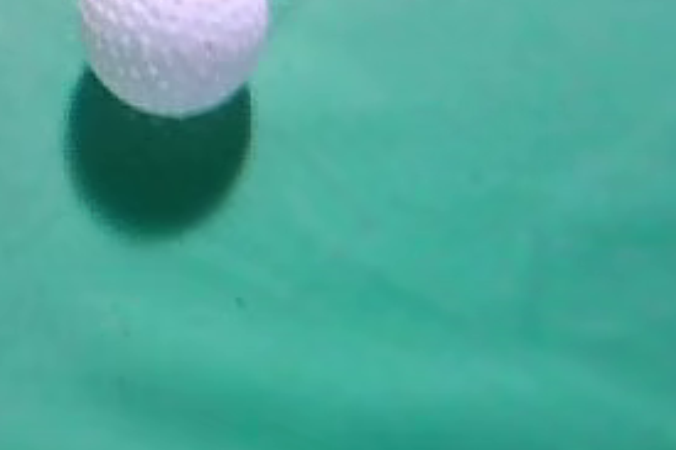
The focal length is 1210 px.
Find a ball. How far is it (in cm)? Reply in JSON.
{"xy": [173, 6], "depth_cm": 23.3}
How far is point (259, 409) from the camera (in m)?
0.25
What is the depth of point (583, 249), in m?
0.27
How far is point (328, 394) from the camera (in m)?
0.26
